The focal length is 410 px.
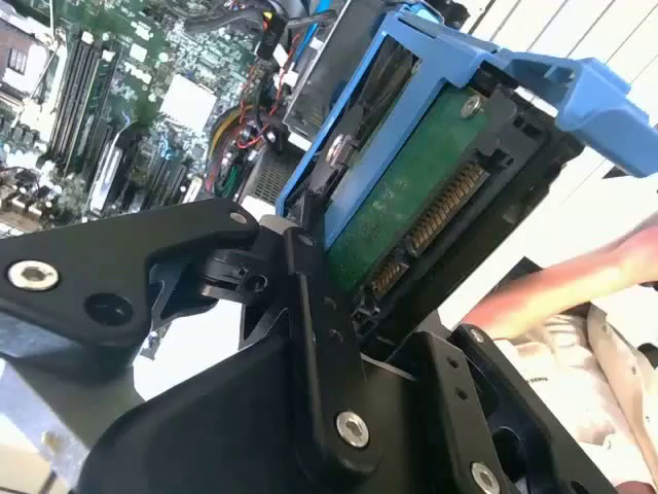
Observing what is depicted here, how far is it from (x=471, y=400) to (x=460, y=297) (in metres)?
0.514

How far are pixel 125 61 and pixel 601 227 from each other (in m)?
0.677

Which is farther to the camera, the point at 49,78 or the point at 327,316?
the point at 49,78

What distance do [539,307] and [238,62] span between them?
59.7 cm

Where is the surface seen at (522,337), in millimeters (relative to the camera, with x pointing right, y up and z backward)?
(357, -168, -741)

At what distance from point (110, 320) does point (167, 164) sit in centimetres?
41.7

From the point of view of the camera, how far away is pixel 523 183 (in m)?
0.092

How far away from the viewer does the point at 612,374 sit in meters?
0.723

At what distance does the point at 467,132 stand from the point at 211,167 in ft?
1.037

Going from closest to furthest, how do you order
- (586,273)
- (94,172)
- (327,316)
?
(327,316), (94,172), (586,273)

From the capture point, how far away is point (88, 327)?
0.200ft

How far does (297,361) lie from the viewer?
76 mm

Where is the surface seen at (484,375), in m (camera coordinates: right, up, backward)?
(0.043, -0.036, -0.111)

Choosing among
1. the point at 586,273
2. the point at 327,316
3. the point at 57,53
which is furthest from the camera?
the point at 586,273

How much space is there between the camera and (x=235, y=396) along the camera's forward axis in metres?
0.067

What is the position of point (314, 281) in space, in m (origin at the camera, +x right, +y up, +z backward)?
(-0.003, -0.008, -0.095)

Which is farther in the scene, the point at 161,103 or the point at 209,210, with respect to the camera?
the point at 161,103

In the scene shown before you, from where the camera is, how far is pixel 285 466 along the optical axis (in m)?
0.062

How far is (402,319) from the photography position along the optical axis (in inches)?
4.45

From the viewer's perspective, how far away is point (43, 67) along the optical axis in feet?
1.293

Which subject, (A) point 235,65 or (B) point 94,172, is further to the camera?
(B) point 94,172

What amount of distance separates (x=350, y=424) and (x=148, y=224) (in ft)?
0.189

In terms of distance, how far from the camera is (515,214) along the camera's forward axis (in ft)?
0.313
